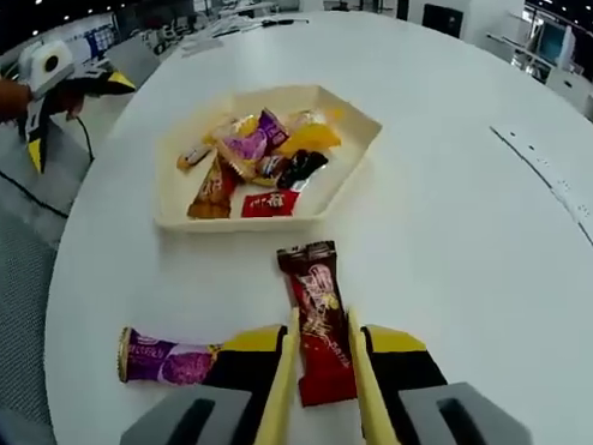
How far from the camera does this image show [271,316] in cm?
14.8

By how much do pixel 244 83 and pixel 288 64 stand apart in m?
0.114

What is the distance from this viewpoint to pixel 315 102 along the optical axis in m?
0.271

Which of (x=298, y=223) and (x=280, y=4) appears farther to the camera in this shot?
(x=280, y=4)

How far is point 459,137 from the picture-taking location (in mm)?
242

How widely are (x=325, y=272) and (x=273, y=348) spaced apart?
2.89 inches

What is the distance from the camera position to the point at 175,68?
1.880 ft

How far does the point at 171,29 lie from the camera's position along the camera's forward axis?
4567 millimetres

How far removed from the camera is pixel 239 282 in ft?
0.541

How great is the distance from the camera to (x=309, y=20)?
864 millimetres

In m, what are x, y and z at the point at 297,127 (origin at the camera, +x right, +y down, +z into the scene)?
(-0.001, -0.088, 0.225)

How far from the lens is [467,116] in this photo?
0.272 m

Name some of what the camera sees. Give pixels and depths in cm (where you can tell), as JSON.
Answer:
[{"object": "purple wrapped candy", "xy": [162, 359], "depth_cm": 12.0}, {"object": "tray", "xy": [348, 175]}, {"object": "table", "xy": [486, 289], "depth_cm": 13.5}, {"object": "dark red snack bar", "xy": [319, 331], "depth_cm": 12.8}]

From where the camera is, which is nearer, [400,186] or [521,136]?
[400,186]

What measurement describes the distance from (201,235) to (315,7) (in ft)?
21.702

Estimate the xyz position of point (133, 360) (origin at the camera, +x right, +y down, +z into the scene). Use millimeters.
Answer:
(-107, 87, 119)

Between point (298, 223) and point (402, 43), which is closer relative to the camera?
point (298, 223)

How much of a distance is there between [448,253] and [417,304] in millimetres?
48
